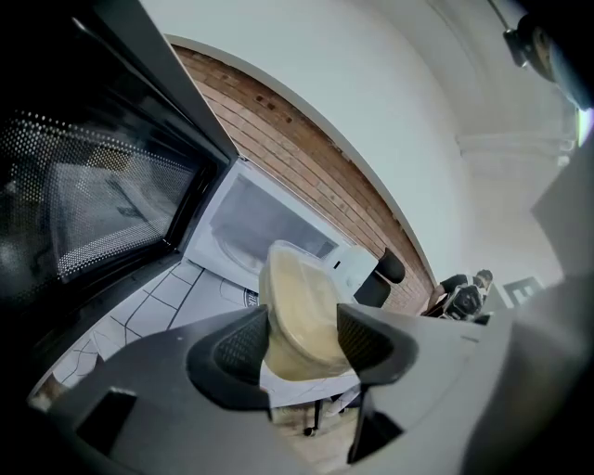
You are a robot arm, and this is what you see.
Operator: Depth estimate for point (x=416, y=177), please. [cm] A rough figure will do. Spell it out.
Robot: seventy-six centimetres
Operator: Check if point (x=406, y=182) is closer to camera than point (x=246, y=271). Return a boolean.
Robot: false
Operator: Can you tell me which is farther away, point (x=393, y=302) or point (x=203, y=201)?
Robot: point (x=393, y=302)
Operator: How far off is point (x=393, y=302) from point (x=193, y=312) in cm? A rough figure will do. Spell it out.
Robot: one hundred eighty centimetres
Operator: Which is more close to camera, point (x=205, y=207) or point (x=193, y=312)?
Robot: point (x=193, y=312)
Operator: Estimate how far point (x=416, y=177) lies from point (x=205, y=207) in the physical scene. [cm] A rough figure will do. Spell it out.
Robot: one hundred eighteen centimetres
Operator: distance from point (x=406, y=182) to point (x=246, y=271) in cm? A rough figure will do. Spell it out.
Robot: one hundred three centimetres
